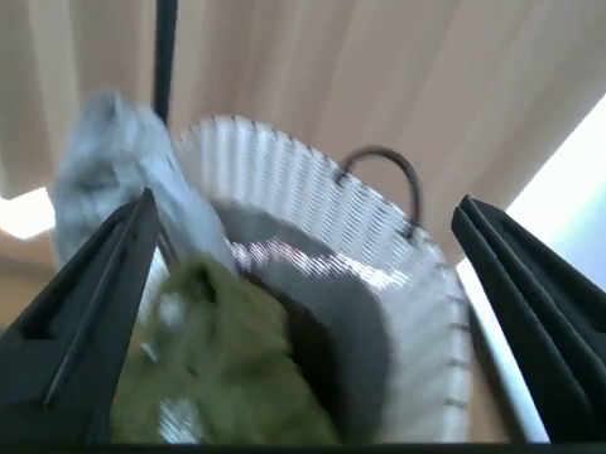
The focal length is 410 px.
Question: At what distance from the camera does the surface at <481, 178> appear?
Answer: 0.96m

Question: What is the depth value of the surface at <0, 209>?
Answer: 0.89m

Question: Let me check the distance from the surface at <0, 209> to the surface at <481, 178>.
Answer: 1.10m

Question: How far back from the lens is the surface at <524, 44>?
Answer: 0.76m

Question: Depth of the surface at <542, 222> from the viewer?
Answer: 0.90m

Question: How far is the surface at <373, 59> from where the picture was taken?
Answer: 0.76m

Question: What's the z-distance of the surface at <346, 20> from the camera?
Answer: 0.71m

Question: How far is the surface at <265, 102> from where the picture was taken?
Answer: 0.79m

